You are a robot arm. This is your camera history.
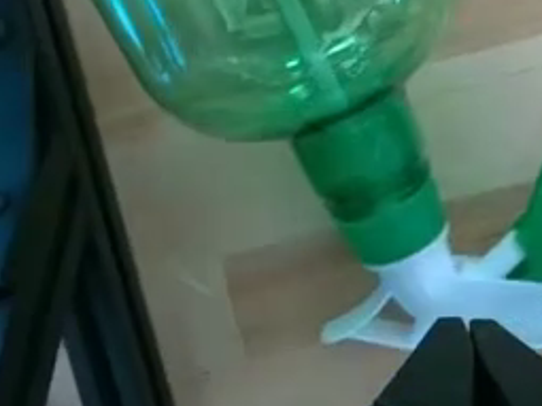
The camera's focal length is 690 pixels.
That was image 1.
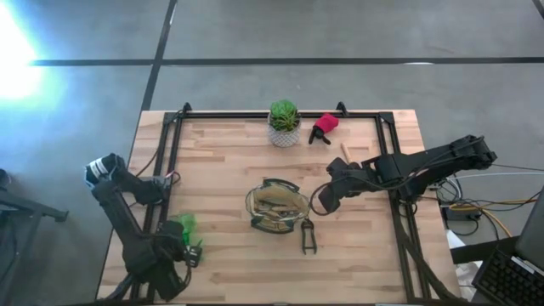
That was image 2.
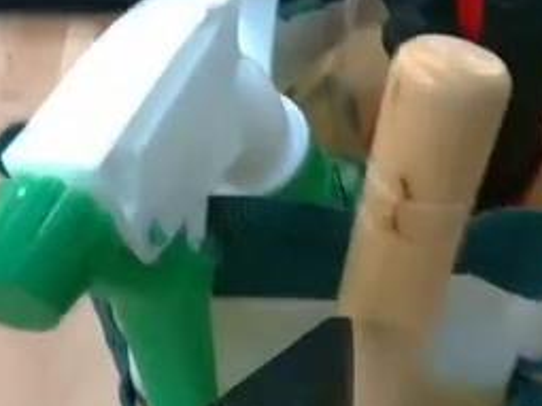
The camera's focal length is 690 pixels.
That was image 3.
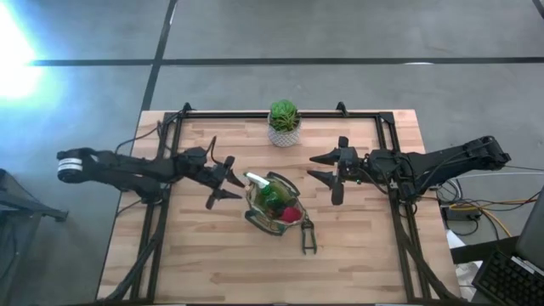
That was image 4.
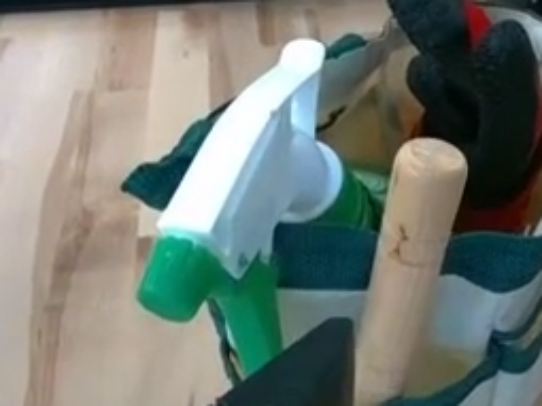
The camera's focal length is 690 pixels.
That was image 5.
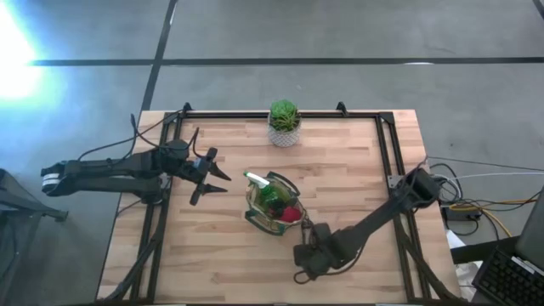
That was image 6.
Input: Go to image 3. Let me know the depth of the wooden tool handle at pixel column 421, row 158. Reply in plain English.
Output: Along the camera's viewing axis, the wooden tool handle at pixel column 421, row 158 is 104 mm out.
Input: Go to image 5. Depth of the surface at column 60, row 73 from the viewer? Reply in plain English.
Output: Looking through the camera, the surface at column 60, row 73 is about 587 mm away.
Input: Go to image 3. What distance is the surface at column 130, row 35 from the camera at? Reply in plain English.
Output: The camera is separated from the surface at column 130, row 35 by 112 mm.
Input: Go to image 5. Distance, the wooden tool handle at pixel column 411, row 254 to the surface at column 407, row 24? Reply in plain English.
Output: The Euclidean distance from the wooden tool handle at pixel column 411, row 254 to the surface at column 407, row 24 measures 128 mm.
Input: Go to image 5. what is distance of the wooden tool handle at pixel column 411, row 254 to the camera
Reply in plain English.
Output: The depth of the wooden tool handle at pixel column 411, row 254 is 177 mm.
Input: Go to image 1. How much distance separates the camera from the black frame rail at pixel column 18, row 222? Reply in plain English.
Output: Looking through the camera, the black frame rail at pixel column 18, row 222 is about 193 mm away.
